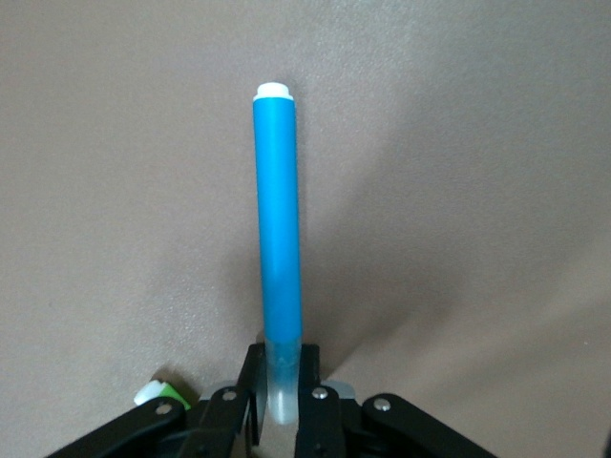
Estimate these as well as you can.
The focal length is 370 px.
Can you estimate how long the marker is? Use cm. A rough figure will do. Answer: ~13 centimetres.
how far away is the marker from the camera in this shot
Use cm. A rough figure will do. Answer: ~13 centimetres.
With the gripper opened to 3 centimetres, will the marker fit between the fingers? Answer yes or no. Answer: Yes.
